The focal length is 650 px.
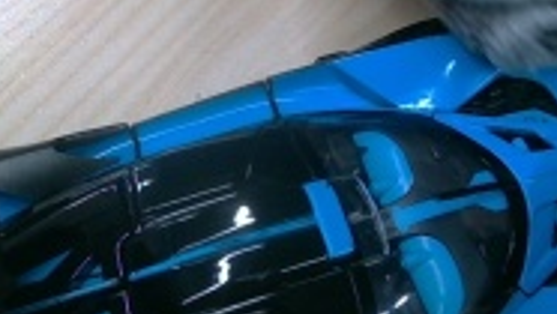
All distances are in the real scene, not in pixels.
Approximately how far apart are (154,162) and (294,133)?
0.079 feet

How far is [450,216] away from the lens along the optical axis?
10.3cm

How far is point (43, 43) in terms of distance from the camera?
5.85 inches

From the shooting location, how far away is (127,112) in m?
0.14

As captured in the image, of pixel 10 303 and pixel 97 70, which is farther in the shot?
pixel 97 70

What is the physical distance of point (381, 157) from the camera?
0.11 meters

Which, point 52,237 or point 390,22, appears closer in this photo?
point 52,237

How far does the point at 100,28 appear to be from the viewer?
15.0cm

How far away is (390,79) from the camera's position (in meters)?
0.12

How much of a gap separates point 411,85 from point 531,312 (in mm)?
42

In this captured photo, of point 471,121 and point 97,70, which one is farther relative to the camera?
point 97,70

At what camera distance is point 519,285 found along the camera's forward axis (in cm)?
10.2

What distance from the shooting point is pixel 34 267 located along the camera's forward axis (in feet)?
0.29

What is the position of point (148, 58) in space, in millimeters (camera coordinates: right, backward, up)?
(-30, -146, 23)

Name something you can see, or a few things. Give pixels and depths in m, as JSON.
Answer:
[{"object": "blue toy car", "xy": [318, 252], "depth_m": 0.098}]

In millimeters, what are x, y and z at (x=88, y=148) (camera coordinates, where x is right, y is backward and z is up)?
(-31, -103, 2)

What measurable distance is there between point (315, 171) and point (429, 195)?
0.02 m
